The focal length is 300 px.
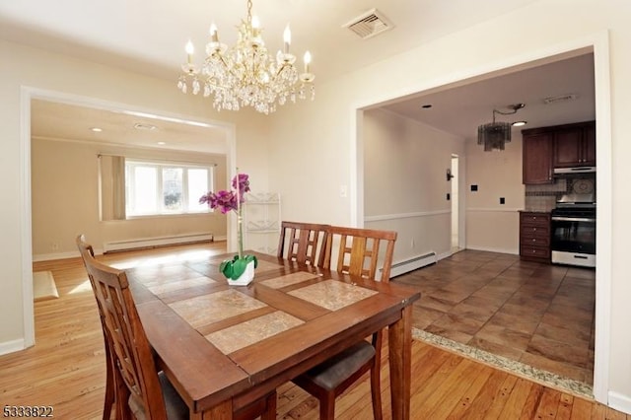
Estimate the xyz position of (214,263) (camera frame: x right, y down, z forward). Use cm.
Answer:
(-68, 36, 199)

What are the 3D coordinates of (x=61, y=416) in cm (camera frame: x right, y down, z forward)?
(-139, 113, 163)

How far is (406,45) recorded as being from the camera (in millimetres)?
2422

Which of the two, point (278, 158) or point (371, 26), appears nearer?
point (371, 26)

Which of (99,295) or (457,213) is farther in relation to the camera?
(457,213)

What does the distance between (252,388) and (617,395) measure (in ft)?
6.84

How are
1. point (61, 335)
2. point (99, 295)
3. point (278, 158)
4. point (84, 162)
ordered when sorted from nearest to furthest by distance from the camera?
point (99, 295), point (61, 335), point (278, 158), point (84, 162)

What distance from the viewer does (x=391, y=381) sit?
4.56 feet

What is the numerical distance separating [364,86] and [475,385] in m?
2.55

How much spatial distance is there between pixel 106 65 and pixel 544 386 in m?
4.20

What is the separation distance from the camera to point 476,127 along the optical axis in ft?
16.8

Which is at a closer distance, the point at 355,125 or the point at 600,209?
the point at 600,209

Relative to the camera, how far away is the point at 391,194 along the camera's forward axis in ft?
14.0

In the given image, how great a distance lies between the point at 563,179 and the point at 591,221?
96cm

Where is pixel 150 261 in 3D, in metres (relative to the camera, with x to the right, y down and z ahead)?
(-3.05, 0.96, 5.50)

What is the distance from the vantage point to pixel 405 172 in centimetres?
454

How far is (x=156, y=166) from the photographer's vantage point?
23.3 ft

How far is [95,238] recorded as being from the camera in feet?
20.4

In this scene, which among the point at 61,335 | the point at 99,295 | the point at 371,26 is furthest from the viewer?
the point at 61,335

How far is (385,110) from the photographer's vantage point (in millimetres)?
4070

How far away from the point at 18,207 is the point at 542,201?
23.8ft

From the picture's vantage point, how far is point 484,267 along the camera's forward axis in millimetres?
4770

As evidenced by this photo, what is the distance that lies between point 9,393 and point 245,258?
176cm
